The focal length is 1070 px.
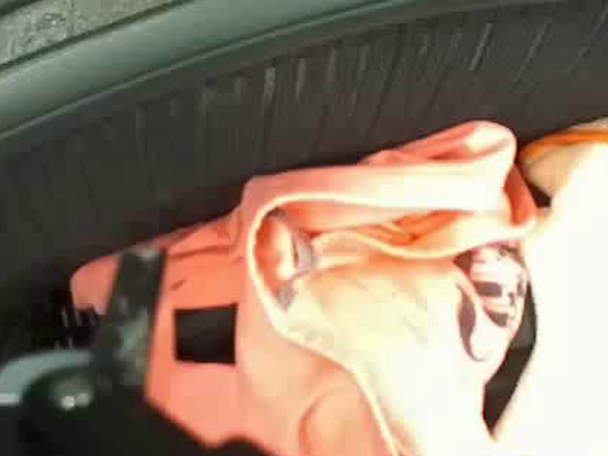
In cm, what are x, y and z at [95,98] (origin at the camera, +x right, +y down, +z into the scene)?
(-5.6, -3.5, 28.4)

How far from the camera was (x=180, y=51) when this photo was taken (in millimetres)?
281

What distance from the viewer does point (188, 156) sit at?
0.356m

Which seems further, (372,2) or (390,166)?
(390,166)

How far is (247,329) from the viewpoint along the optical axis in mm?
401

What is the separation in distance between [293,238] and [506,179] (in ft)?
0.347

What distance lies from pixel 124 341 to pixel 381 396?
26.8cm

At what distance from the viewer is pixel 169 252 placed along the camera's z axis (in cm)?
46.5

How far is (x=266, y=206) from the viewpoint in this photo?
373 mm

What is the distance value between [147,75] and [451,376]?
0.188 meters

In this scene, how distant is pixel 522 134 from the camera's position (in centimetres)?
43.7

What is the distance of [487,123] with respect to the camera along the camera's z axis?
398 mm

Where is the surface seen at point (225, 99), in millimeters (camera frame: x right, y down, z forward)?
(-24, -38, 316)

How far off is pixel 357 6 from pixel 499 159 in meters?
0.123

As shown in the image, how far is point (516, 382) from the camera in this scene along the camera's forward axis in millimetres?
458

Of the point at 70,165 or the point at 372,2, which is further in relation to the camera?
the point at 70,165

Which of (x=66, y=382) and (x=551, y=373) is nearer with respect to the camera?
(x=66, y=382)

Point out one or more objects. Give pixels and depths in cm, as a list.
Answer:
- red cloth (315,340): 38.1 cm
